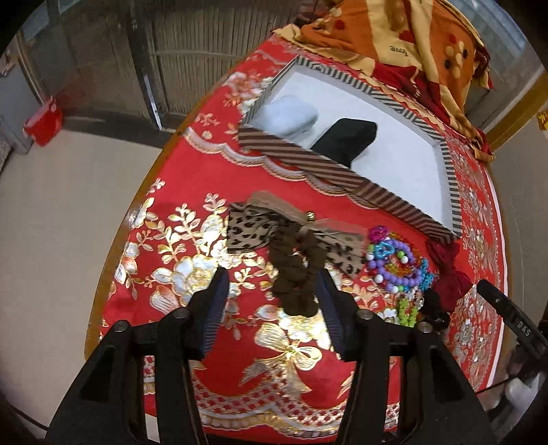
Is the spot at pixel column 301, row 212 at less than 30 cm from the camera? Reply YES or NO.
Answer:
YES
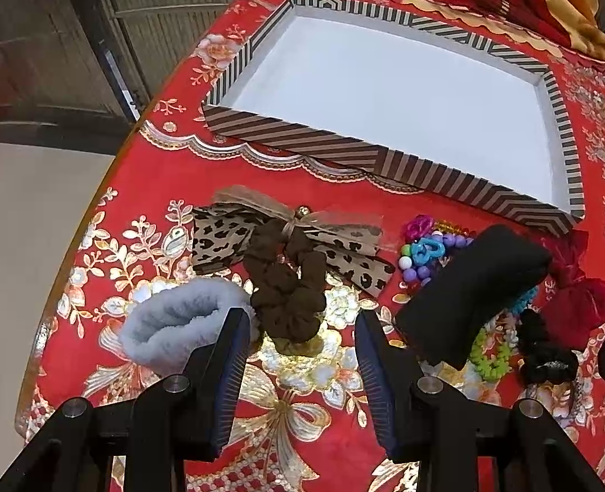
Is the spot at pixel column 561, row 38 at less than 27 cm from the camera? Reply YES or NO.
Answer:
NO
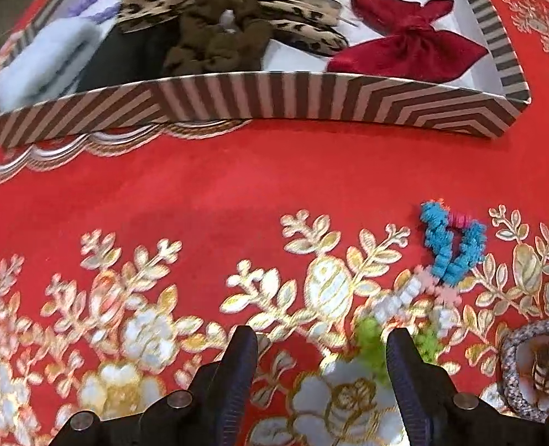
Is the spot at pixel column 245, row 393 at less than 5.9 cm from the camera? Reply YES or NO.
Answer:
NO
